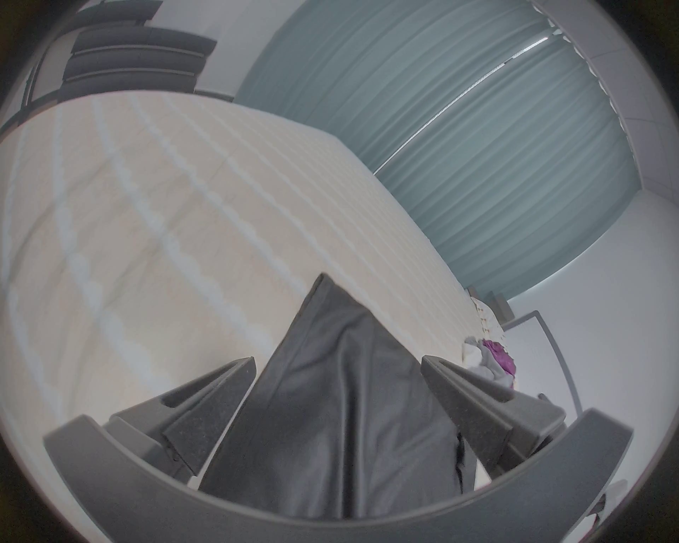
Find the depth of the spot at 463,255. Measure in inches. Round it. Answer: About 54 inches from the camera.
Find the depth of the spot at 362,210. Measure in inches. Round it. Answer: About 19 inches from the camera.
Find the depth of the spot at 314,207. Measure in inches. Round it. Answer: About 13 inches from the camera.
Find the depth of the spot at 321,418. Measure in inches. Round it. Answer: About 5 inches from the camera.
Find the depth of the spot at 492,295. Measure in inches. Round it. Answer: About 56 inches from the camera.
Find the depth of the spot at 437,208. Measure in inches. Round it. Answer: About 50 inches from the camera.
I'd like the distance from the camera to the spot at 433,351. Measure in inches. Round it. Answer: Somewhere near 14 inches.
